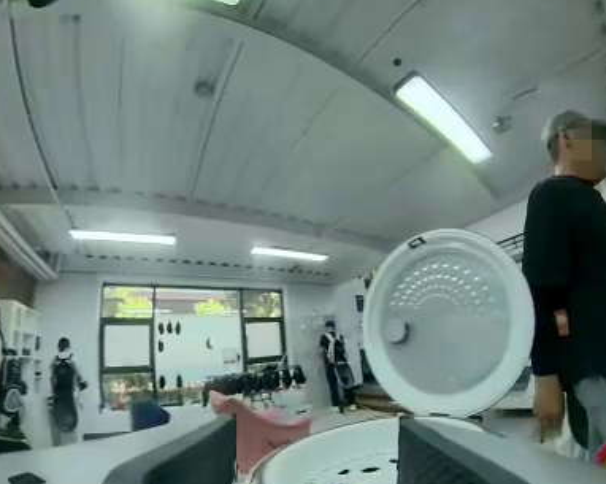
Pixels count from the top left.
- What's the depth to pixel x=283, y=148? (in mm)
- ~2249mm.
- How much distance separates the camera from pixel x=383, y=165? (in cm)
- ~254.3cm.
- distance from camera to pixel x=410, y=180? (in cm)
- ~275.5cm.
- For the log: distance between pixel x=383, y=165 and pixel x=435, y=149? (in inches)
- ~22.5in.
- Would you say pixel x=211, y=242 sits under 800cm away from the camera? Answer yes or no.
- Yes.
